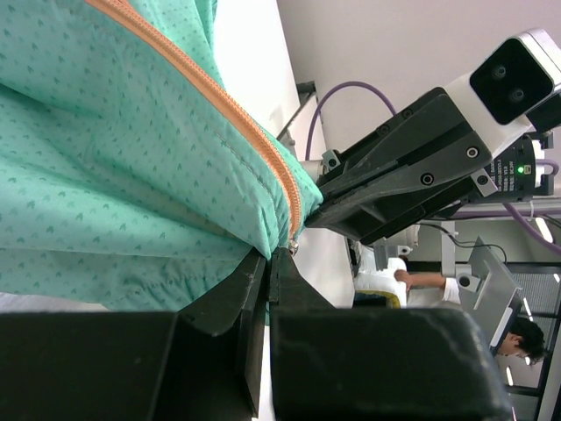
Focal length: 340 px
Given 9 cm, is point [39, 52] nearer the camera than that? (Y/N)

N

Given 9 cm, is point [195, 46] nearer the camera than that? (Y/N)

N

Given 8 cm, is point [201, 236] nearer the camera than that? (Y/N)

N

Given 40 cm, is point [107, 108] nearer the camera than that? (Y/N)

Y

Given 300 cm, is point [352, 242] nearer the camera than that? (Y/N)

Y

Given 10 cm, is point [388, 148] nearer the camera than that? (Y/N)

N

